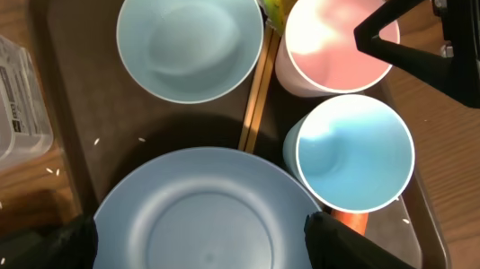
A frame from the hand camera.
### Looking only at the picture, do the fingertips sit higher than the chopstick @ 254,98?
No.

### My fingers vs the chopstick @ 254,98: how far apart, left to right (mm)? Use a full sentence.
The left/right gap between the gripper fingers and the chopstick @ 254,98 measures 50 millimetres right.

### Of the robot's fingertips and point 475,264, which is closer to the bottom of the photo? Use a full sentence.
Point 475,264 is closer to the bottom edge than the robot's fingertips.

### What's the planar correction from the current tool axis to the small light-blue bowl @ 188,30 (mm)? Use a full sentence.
To center the small light-blue bowl @ 188,30 on the tool axis, the gripper moves 13 millimetres left and 31 millimetres up.

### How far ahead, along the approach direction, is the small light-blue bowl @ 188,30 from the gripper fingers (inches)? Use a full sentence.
Moving straight along its axis, the tool tip reaches the level of the small light-blue bowl @ 188,30 after 8.8 inches.

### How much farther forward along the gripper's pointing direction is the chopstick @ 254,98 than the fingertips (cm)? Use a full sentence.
Along the tool axis, the chopstick @ 254,98 sits beyond the tool tip by 18.7 centimetres.

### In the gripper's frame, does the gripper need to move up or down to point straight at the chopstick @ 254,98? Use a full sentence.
In the gripper's frame, pointing straight at the chopstick @ 254,98 requires the gripper to move down.

